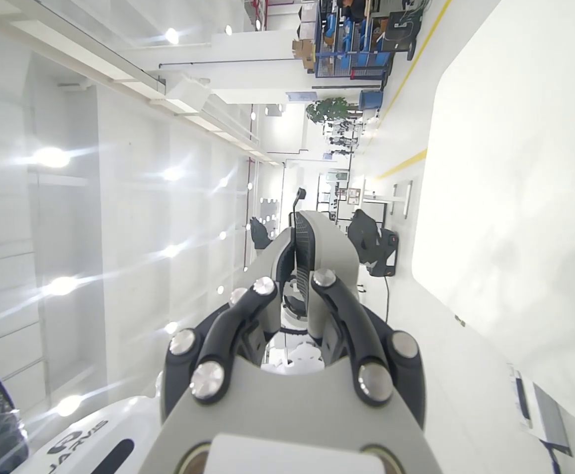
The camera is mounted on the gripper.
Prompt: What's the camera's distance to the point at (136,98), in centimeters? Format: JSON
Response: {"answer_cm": 436}

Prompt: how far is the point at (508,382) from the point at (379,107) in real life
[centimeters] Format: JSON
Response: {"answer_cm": 505}

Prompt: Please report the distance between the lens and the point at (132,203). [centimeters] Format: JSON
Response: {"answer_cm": 455}

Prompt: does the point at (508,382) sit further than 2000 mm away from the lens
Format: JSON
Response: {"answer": false}

